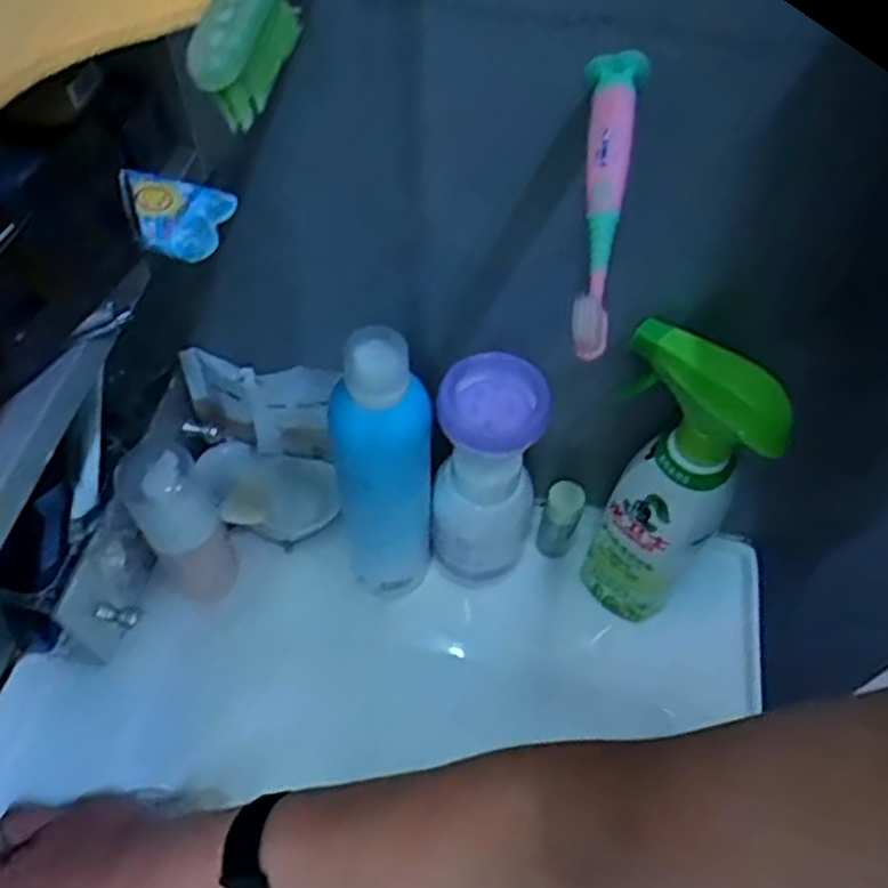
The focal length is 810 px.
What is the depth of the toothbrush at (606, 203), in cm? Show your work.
Opposite edges: (618, 52), (598, 358)
Actual span parallel to the image plane ≈ 11.5 cm
Span in the image = √((618 - 598)² + (358 - 52)²) = 307 px
Distance = focal length × actual span / span in the image = 810 × 11.5 / 307 = 30.3 cm
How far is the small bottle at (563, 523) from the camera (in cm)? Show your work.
Opposite edges: (573, 481), (547, 557)
Actual span parallel to the image plane ≈ 5.8 cm
Span in the image = √((573 - 547)² + (557 - 481)²) = 80 px
Distance = focal length × actual span / span in the image = 810 × 5.8 / 80 = 58.7 cm
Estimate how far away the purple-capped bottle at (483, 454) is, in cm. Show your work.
Opposite edges: (495, 352), (486, 581)
Actual span parallel to the image plane ≈ 15.0 cm
Span in the image = √((495 - 486)² + (581 - 352)²) = 229 px
Distance = focal length × actual span / span in the image = 810 × 15.0 / 229 = 53.1 cm
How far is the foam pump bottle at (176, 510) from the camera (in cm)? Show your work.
Opposite edges: (135, 447), (227, 593)
Actual span parallel to the image plane ≈ 11.3 cm
Span in the image = √((227 - 135)² + (593 - 447)²) = 173 px
Distance = focal length × actual span / span in the image = 810 × 11.3 / 173 = 52.9 cm
